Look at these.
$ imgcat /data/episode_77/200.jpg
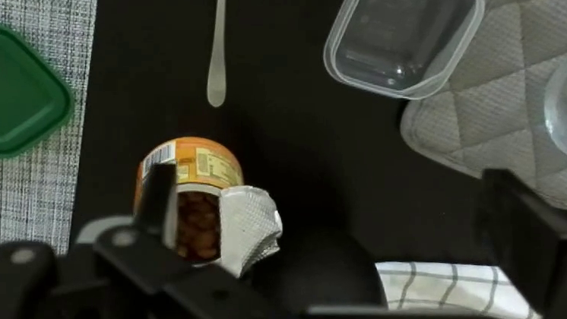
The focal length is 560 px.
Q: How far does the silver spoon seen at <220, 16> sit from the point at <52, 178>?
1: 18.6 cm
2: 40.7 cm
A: 1: 18.6 cm
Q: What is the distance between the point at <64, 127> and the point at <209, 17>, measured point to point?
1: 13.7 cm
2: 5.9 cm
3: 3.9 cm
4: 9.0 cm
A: 1: 13.7 cm
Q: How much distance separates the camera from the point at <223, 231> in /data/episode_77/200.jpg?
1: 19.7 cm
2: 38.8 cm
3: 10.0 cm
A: 2: 38.8 cm
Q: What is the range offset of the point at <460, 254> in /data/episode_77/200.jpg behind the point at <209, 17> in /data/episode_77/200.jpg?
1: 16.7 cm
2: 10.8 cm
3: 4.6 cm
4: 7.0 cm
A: 1: 16.7 cm
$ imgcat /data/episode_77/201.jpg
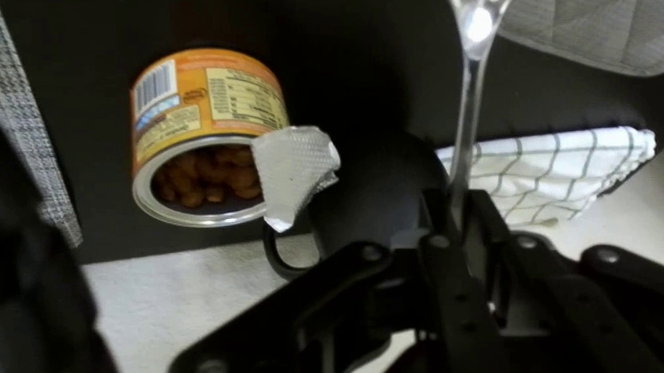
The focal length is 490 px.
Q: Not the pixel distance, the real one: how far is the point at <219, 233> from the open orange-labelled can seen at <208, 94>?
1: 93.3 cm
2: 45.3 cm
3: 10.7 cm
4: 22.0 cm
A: 4: 22.0 cm
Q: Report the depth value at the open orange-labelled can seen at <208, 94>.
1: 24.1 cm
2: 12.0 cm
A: 1: 24.1 cm
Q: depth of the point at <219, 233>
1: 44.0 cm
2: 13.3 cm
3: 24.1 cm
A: 1: 44.0 cm
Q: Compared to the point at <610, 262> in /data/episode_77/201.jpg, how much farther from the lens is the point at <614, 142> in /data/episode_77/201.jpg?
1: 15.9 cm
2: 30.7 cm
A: 2: 30.7 cm
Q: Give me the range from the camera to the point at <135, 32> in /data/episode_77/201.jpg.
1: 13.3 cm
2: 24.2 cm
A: 2: 24.2 cm
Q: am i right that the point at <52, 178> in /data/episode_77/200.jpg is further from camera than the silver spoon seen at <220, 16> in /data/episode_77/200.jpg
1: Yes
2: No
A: 1: Yes
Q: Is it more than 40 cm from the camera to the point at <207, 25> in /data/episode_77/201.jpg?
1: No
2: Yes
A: 1: No
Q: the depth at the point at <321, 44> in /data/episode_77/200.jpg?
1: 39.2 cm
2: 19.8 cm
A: 1: 39.2 cm
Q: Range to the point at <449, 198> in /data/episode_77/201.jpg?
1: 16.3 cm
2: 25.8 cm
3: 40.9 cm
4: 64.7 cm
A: 1: 16.3 cm
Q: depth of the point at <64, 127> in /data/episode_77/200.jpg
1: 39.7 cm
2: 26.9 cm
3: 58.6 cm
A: 1: 39.7 cm
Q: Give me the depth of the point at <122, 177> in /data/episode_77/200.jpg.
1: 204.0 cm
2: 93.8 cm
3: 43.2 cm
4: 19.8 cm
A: 3: 43.2 cm
